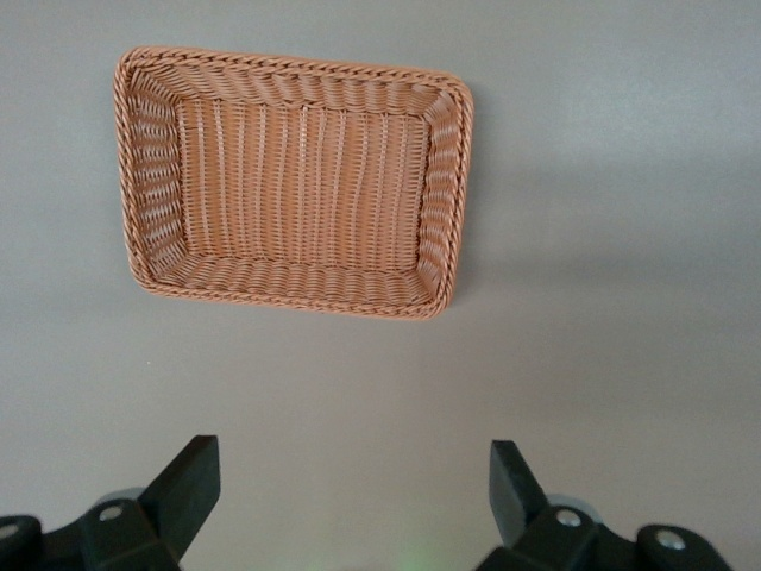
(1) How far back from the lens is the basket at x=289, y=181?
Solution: 51.4 centimeters
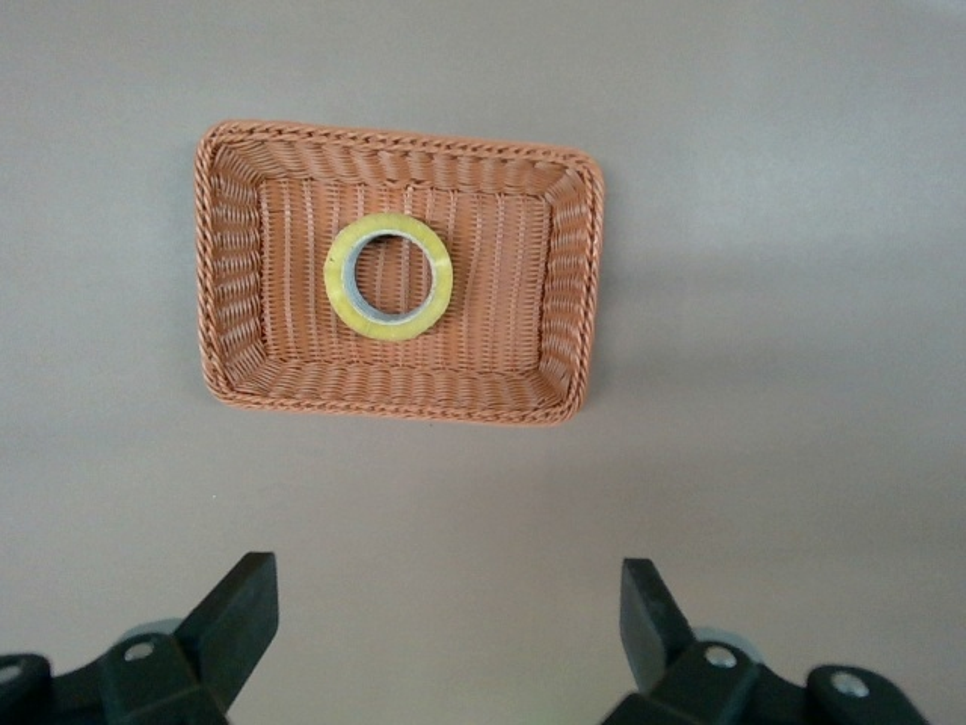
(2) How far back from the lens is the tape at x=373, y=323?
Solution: 52.9 centimeters
